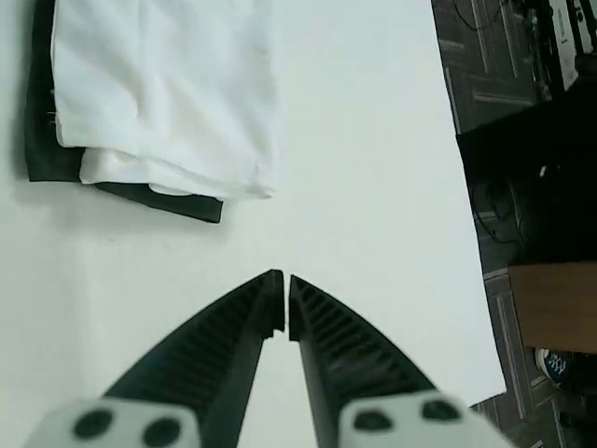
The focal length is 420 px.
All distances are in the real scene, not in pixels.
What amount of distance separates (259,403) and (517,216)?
159.0 centimetres

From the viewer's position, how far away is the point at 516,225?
5.341 feet

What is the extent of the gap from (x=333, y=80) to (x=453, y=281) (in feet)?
0.76

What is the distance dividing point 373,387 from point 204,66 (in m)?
0.25

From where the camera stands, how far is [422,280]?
1.337ft

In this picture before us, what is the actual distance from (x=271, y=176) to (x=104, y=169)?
0.337ft

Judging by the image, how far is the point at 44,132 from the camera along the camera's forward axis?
0.796 feet

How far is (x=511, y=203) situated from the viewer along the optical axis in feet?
5.35

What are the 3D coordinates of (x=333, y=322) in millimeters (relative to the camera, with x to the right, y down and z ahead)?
(7, 26, 110)

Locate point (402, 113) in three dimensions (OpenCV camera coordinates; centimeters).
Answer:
(9.6, -11.3, 42.8)

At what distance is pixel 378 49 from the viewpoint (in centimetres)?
42.3

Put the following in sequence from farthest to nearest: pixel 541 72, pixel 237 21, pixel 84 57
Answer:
pixel 541 72, pixel 237 21, pixel 84 57

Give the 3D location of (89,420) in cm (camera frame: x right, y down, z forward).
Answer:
(-3.8, 3.4, 7.3)

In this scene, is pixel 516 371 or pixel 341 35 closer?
pixel 341 35

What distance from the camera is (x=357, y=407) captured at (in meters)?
0.08

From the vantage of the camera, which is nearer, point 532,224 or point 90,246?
point 90,246

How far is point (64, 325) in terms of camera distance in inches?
9.78

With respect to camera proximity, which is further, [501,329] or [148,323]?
[501,329]

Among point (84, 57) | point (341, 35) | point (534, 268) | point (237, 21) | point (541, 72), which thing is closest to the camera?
point (84, 57)

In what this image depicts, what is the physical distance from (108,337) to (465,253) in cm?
34.7

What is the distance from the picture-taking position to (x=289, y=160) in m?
0.35

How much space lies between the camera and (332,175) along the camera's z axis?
369mm

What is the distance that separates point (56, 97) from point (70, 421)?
216mm
